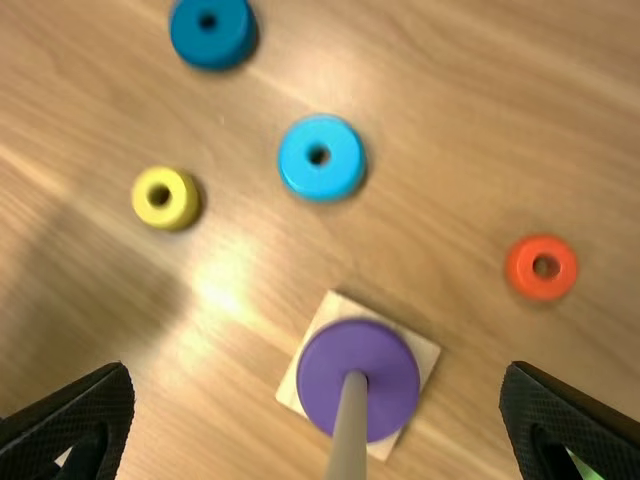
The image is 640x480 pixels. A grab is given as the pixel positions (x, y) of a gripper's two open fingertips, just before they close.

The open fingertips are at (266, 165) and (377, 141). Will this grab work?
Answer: Yes

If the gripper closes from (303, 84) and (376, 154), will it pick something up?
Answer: No

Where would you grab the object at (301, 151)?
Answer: [[270, 183], [376, 143]]

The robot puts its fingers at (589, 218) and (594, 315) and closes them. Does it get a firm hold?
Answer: No

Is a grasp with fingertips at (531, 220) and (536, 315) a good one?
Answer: Yes

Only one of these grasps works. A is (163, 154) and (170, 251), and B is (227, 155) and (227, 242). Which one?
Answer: A

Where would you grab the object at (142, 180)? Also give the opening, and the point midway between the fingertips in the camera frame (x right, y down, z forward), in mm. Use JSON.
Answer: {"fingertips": [[156, 241], [187, 159]], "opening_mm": 68, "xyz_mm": [-109, -32, 298]}

